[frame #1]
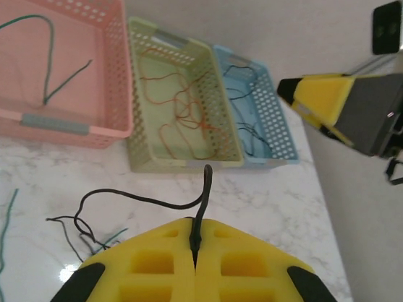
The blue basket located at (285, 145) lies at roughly 72.4 centimeters from the camera.
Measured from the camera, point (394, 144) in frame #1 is 21.9 centimeters away.
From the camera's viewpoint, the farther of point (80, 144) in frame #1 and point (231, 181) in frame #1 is point (231, 181) in frame #1.
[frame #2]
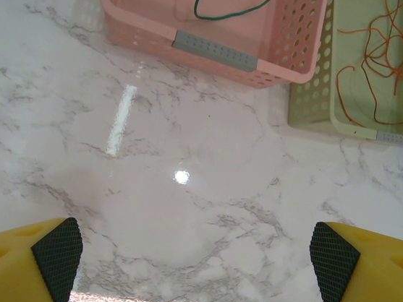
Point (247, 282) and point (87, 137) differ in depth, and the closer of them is point (87, 137).
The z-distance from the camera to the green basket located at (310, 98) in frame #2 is 32.5 centimeters.
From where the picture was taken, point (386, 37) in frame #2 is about 43.1 centimeters away.
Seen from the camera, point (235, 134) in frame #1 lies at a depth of 57.2 centimeters.
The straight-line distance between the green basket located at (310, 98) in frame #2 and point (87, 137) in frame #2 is 24.9 centimeters.
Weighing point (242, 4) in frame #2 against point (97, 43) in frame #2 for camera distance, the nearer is point (97, 43) in frame #2.
